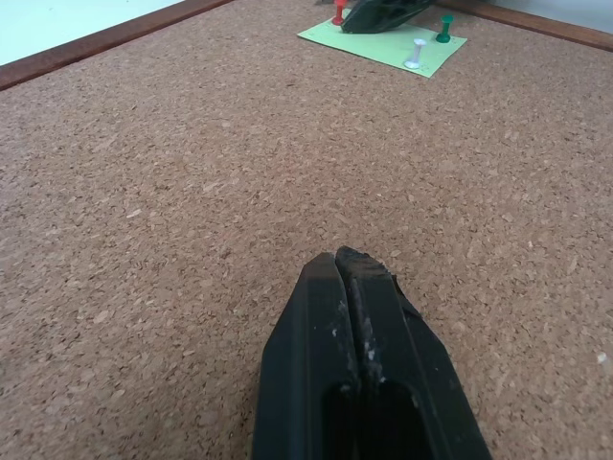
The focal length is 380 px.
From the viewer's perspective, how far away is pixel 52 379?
0.292ft

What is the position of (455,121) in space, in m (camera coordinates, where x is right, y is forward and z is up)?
(0.062, 0.155, 0.046)

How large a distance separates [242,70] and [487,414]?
16.4 centimetres

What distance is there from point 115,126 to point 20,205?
0.046 m

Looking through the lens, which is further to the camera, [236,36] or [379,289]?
[236,36]

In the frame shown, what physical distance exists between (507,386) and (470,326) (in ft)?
0.053

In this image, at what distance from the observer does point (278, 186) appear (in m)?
0.129

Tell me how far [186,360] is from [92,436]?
24 millimetres

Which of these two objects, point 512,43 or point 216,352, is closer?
point 216,352

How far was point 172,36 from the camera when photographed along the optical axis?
19.4cm

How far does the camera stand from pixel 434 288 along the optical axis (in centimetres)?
10.5

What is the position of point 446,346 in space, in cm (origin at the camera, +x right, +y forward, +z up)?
(3.6, 9.5, -2.9)

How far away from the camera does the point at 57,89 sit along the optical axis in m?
0.163

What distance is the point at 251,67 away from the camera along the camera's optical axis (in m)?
0.177

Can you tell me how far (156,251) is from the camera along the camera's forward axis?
0.112 m

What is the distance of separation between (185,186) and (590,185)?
0.467 feet

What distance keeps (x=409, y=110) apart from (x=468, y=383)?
11.2 centimetres

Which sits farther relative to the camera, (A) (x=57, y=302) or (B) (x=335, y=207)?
(B) (x=335, y=207)

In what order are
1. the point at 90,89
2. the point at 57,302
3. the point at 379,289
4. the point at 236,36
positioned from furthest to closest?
the point at 236,36 → the point at 90,89 → the point at 57,302 → the point at 379,289

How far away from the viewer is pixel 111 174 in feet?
0.430

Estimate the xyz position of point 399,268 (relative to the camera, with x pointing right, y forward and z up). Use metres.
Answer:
(0.027, 0.109, -0.011)

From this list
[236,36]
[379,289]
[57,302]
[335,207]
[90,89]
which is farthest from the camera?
[236,36]

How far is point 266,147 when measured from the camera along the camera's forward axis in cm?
14.1
